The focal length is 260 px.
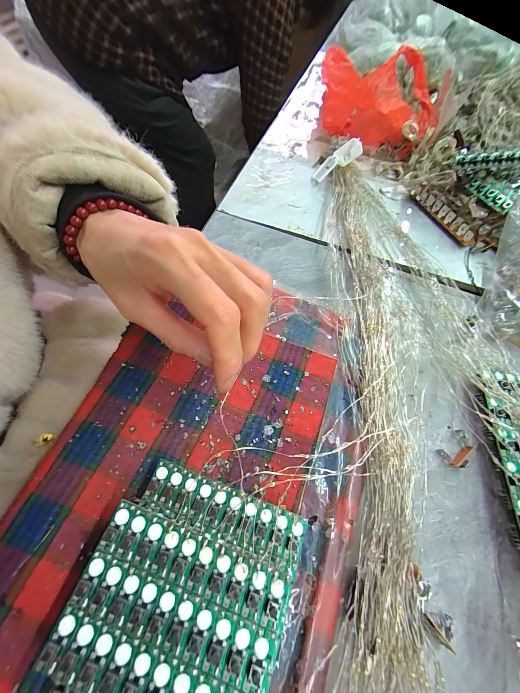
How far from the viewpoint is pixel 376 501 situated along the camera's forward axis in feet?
0.53

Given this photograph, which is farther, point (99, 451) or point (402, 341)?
point (402, 341)

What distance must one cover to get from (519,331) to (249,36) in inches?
34.65

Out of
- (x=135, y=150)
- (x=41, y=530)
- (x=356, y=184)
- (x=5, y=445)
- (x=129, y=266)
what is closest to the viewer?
(x=129, y=266)

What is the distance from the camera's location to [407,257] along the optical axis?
0.839ft

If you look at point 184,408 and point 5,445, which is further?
point 5,445

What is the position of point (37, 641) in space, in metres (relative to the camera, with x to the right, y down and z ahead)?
(-0.114, 0.151, 0.132)

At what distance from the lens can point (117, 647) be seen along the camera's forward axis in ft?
0.37

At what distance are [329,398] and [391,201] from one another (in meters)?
0.24

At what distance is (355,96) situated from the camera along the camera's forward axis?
0.979ft

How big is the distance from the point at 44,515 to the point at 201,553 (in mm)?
102

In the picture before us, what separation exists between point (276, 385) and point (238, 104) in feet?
5.58

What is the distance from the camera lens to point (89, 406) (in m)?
0.18

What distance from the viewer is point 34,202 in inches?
5.64

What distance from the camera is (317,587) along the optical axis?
146mm

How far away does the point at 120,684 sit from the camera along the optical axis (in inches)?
4.29

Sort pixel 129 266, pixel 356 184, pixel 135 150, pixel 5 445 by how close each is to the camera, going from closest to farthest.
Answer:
1. pixel 129 266
2. pixel 135 150
3. pixel 5 445
4. pixel 356 184

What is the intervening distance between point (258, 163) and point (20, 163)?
25.1cm

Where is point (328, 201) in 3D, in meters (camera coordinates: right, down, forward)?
(0.074, -0.158, 0.280)

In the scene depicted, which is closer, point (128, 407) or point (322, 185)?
point (128, 407)

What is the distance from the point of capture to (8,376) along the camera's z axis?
164mm

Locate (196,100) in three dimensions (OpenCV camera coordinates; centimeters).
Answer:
(-31.6, -121.7, 127.6)

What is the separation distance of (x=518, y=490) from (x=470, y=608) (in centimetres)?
7.6
